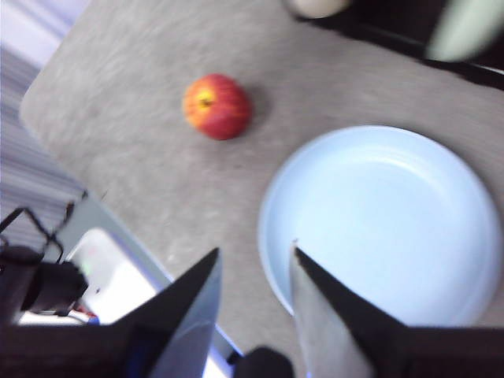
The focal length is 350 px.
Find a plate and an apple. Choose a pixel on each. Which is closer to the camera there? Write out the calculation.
Plate: pixel (382, 205), depth ≈ 33.5 cm
Apple: pixel (216, 105), depth ≈ 38.0 cm
Depths: 33.5 < 38.0
Closer: plate
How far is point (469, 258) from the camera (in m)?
0.293
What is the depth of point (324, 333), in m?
0.072
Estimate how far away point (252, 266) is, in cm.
37.3
